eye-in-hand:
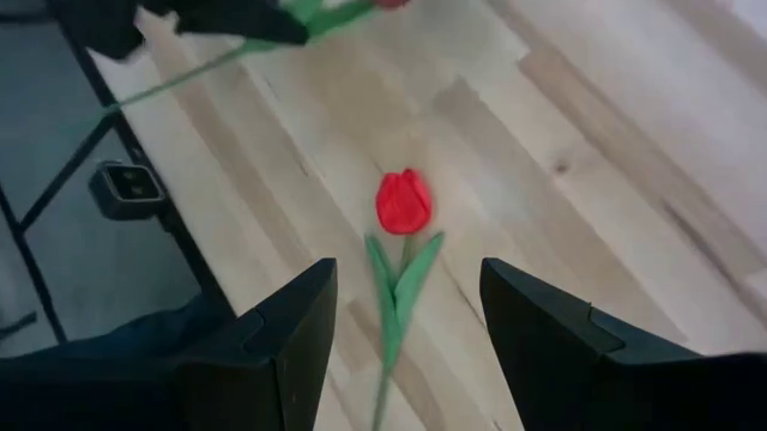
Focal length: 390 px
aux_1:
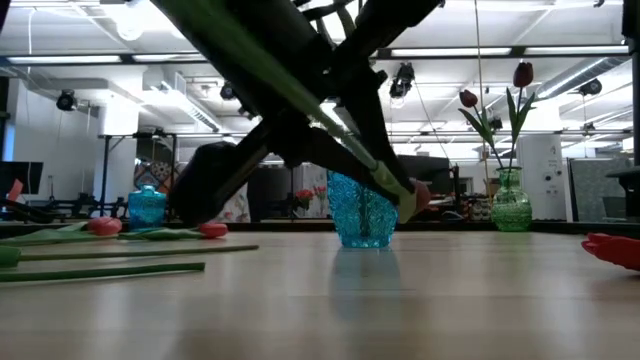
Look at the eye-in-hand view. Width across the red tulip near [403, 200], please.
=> 3.9 cm.
